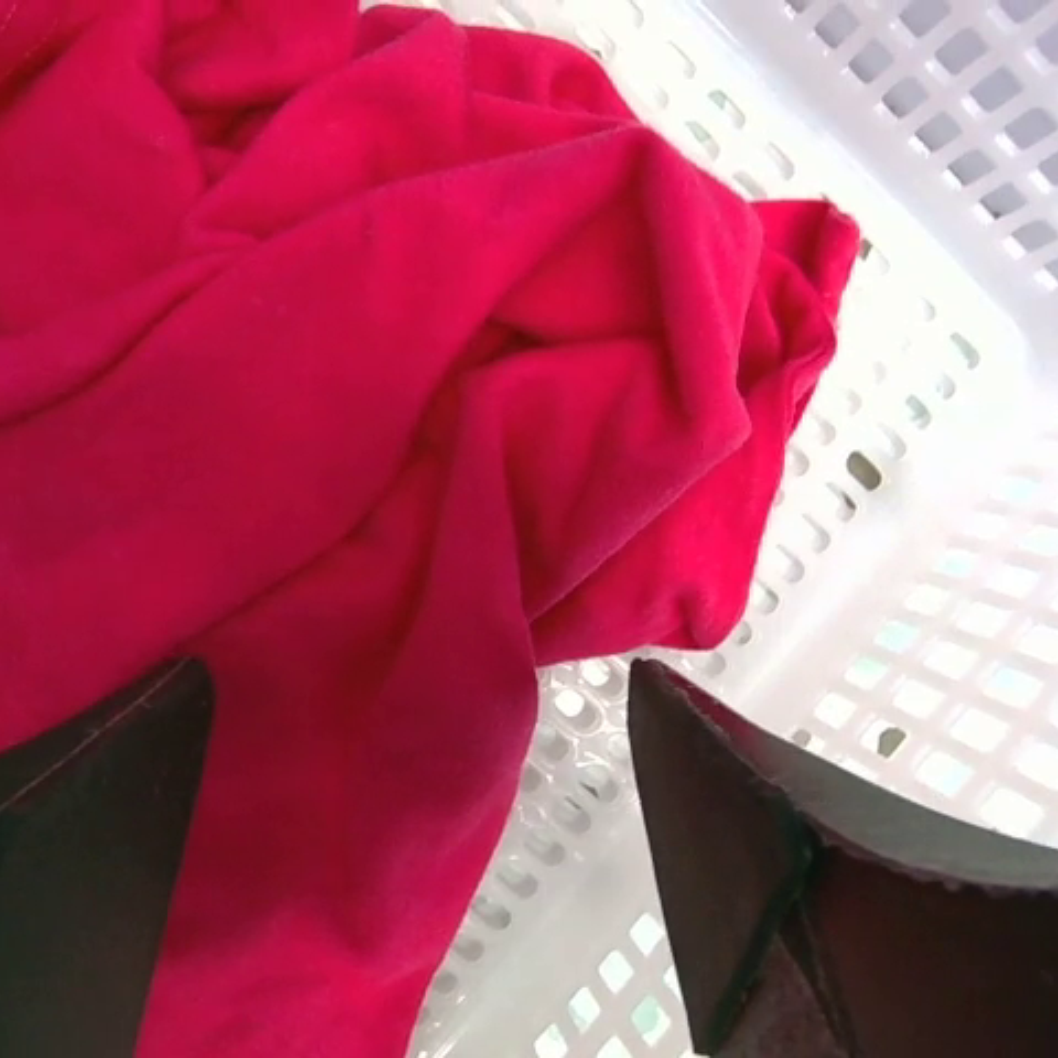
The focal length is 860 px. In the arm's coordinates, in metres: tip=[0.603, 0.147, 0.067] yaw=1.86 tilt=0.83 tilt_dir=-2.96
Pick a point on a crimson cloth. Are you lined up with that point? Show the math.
Crimson cloth: pixel (305, 342)
Where the gripper would land if it went straight down: (416, 678)
Gap right in the picture ≈ -0.017 m
Gap up in the picture ≈ 0.054 m
Picture right, in the arm's axes = (cos(yaw), sin(yaw)) = (cos(1.86), sin(1.86)) = (-0.285, 0.958)
Picture up, in the arm's axes = (-sin(yaw), cos(yaw)) = (-0.958, -0.285)
Move = gap right × picture right + gap up × picture up = -0.017 × (-0.285, 0.958) + 0.054 × (-0.958, -0.285) = (-0.047, -0.032) m
Target = tip + move = (0.603, 0.147) + (-0.047, -0.032) = (0.556, 0.115) m
Distance to move = √((-0.047)² + (-0.032)²) = 0.057 m
Lined up (within 0.02 m)? 0.057 ≥ 0.02, so no
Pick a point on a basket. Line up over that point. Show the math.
Basket: pixel (946, 633)
Where the gripper would land if it went straight down: (416, 678)
Gap right in the picture ≈ 0.116 m
Gap up in the picture ≈ 0.003 m
Picture right, in the arm's axes = (cos(yaw), sin(yaw)) = (cos(1.86), sin(1.86)) = (-0.285, 0.958)
Picture up, in the arm's axes = (-sin(yaw), cos(yaw)) = (-0.958, -0.285)
Move = gap right × picture right + gap up × picture up = 0.116 × (-0.285, 0.958) + 0.003 × (-0.958, -0.285) = (-0.036, 0.110) m
Target = tip + move = (0.603, 0.147) + (-0.036, 0.110) = (0.567, 0.257) m
Distance to move = √((-0.036)² + 0.110²) = 0.116 m
Lined up before the move (within 0.02 m)? 0.116 ≥ 0.02, so no
